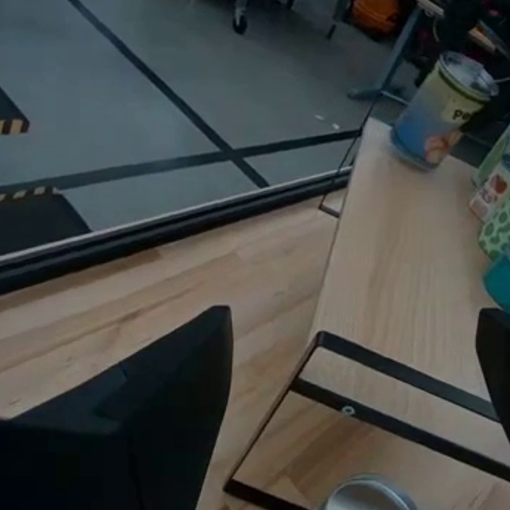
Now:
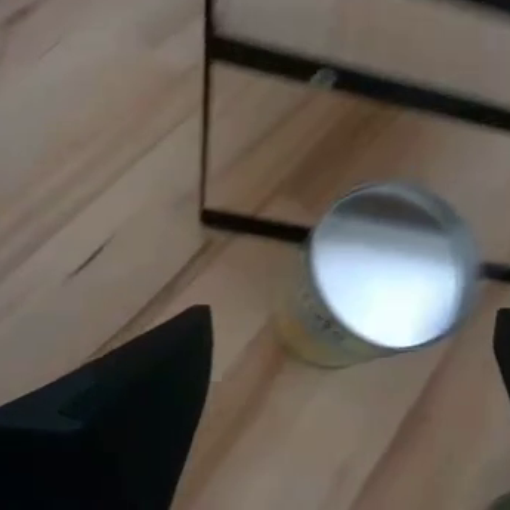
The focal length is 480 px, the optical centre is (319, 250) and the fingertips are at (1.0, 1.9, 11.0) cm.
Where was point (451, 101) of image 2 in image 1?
[417, 432]
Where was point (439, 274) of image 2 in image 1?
out of view
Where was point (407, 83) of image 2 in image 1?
[391, 422]
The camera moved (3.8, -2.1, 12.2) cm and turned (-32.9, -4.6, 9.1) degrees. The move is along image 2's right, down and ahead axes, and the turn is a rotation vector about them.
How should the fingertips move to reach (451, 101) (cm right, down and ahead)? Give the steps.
Match in image 1: (417, 432)
Lens distortion: small, but there's too little parallax to triangulate reliably
Depth ≈ 15.2 cm
Right of the camera = (x − centre x) × depth / focal length = (451 − 319) × 15.2 / 480 = 4.2 cm
Down from the camera = (y − centre y) × depth / focal length = (101 − 250) × 15.2 / 480 = -4.7 cm
From the fingertips = (right, down, depth) − fingertips = (4.2, -4.7, 15.2) − (1.0, 1.9, 11.0) = (3.2, -6.6, 4.2) cm
Between the fingers? no
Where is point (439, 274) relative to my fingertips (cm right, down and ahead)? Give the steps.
Match in image 1: out of view, so can't triangulate
Depth ≈ 19.0 cm
Right of the camera = (x − centre x) × depth / focal length = (439 − 319) × 19.0 / 480 = 4.8 cm
Down from the camera = (y − centre y) × depth / focal length = (274 − 250) × 19.0 / 480 = 0.9 cm
From the fingertips = (right, down, depth) − fingertips = (4.8, 0.9, 19.0) − (1.0, 1.9, 11.0) = (3.8, -1.0, 8.0) cm
Between the fingers? no
